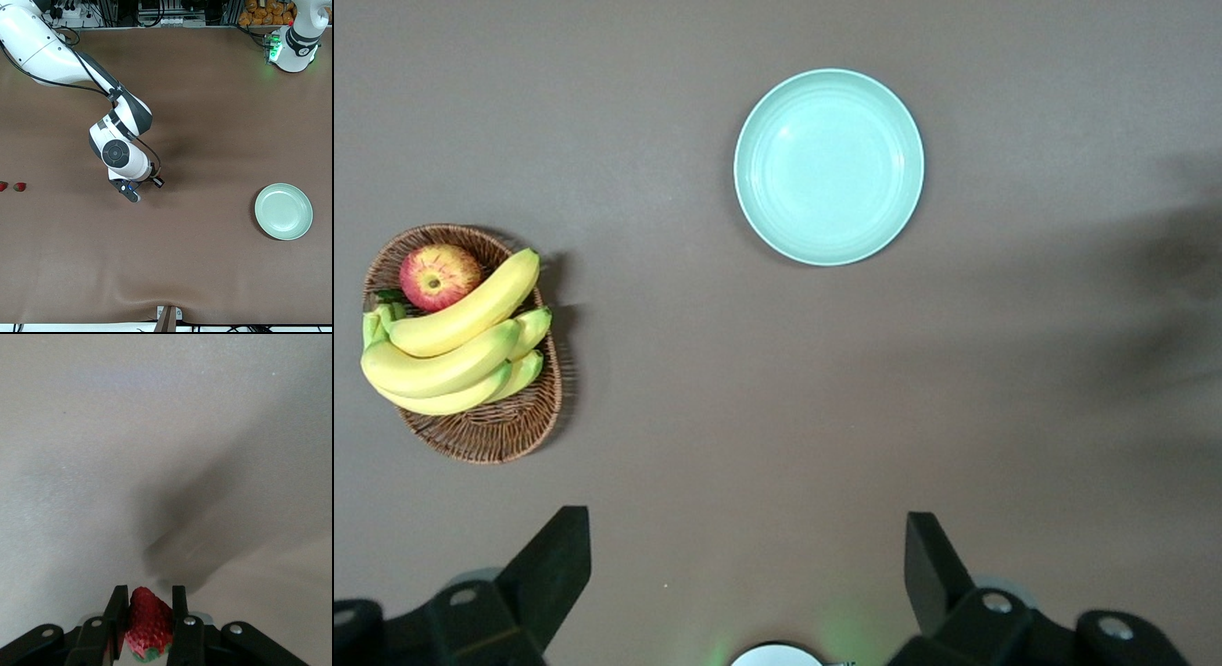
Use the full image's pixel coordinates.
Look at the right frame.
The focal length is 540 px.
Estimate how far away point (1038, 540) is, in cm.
67.2
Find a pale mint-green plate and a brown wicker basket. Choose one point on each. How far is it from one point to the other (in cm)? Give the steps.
Pale mint-green plate: at (828, 165), depth ≈ 57.9 cm
Brown wicker basket: at (486, 429), depth ≈ 64.4 cm
Difference across the image ≈ 50.3 cm
Depth difference = 64.4 − 57.9 = 6.5 cm
Total distance = √(difference across the image² + depth difference²) = √(50.3² + 6.5²) = 50.7 cm
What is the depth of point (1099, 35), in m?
0.553
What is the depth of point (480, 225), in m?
0.603
